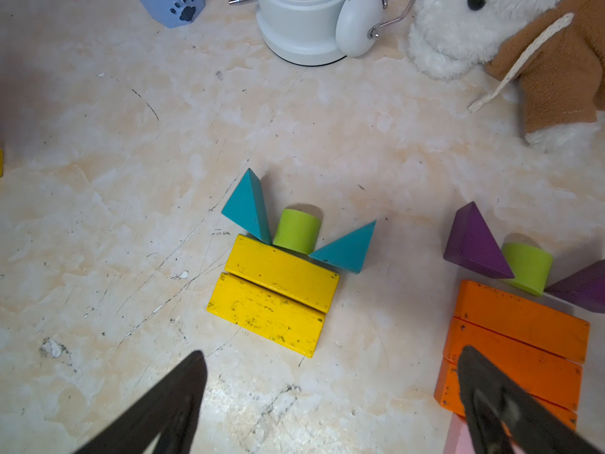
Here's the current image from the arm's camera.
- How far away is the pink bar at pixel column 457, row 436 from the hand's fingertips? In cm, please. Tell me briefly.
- Close to 15.1 centimetres.
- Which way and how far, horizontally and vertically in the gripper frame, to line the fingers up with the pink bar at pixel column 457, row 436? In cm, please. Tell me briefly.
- Go 9.1 centimetres to the right and 11.5 centimetres down.
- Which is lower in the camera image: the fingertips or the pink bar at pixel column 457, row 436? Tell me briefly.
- In the camera image, the pink bar at pixel column 457, row 436 appears lower than the fingertips.
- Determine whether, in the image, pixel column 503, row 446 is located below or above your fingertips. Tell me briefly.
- In the image, pixel column 503, row 446 is below the fingertips.
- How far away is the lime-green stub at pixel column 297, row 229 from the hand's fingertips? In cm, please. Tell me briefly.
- Close to 12.3 centimetres.
